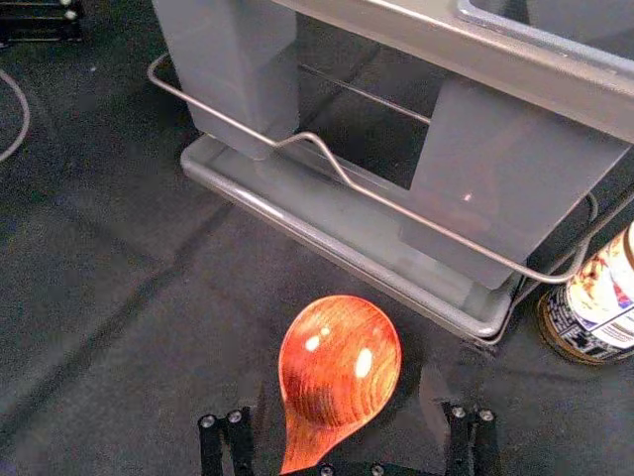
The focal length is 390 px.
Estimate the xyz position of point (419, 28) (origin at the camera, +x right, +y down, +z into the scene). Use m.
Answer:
(0.029, -0.060, 0.109)

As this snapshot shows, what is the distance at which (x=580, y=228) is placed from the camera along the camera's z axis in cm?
26.6

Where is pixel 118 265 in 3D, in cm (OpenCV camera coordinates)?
(-12.8, 1.7, 25.1)

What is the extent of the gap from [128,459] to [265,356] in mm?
85

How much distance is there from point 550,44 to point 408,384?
0.176 meters

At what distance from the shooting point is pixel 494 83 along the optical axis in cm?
10.8

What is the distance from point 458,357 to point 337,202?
0.401 feet

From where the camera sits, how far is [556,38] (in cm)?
9.8

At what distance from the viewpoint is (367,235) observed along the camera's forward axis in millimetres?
255

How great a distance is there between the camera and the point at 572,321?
0.197 metres

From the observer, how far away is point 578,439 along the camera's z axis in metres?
0.203

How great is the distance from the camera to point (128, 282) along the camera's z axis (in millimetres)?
246

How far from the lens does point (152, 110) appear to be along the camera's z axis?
0.319m

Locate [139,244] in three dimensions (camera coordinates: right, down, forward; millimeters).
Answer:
(-118, 4, 258)

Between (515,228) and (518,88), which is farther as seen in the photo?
(515,228)

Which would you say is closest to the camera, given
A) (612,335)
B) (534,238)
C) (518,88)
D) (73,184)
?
(518,88)

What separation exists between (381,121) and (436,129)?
185mm

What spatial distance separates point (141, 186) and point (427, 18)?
0.236m

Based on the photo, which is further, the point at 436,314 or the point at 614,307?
the point at 436,314

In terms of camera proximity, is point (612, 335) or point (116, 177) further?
point (116, 177)

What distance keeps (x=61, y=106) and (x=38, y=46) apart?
0.310 feet

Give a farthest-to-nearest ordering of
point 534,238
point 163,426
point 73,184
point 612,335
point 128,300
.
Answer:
point 73,184, point 128,300, point 163,426, point 612,335, point 534,238

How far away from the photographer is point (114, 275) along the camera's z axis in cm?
24.8
